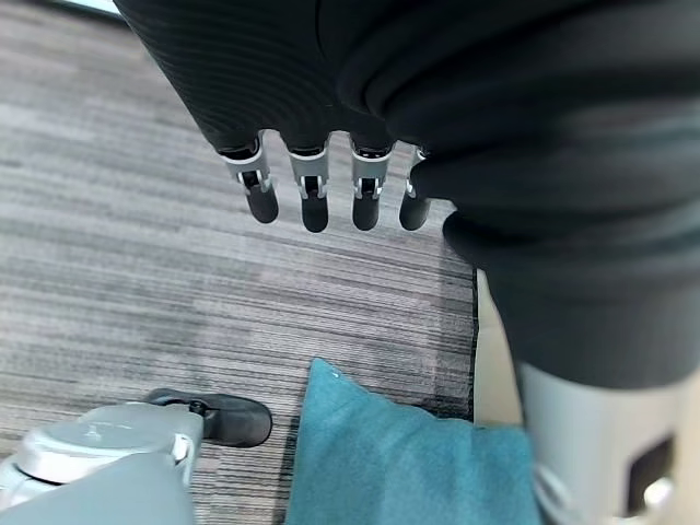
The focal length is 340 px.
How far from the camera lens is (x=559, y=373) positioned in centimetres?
7.0

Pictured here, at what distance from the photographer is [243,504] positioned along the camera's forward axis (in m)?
0.458

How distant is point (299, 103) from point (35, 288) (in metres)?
0.559

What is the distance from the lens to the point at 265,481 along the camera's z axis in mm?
468

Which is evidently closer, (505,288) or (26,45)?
(505,288)

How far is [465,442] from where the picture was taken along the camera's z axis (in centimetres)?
33.2

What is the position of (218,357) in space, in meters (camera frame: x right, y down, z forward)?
(-0.196, 0.105, 0.481)

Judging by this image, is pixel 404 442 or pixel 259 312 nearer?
pixel 404 442

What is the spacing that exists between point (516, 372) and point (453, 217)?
0.040 m

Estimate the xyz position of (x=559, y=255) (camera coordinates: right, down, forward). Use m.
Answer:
(0.034, -0.004, 0.058)

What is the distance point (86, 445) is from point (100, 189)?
1.423 feet

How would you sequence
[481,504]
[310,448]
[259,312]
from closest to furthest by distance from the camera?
1. [481,504]
2. [310,448]
3. [259,312]

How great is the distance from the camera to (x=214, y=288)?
500 millimetres

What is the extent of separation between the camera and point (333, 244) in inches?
21.65

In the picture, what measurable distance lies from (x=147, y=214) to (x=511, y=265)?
0.565m

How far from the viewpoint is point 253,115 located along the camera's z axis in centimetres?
9.2

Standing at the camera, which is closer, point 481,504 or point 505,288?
point 505,288

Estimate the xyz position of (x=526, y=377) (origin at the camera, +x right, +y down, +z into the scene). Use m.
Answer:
(0.038, 0.022, 0.078)

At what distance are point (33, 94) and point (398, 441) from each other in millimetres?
702

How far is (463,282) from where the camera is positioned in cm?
58.6

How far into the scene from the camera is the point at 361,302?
0.535 m

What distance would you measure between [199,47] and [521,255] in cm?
7.4

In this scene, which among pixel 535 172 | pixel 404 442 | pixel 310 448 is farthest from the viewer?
pixel 310 448
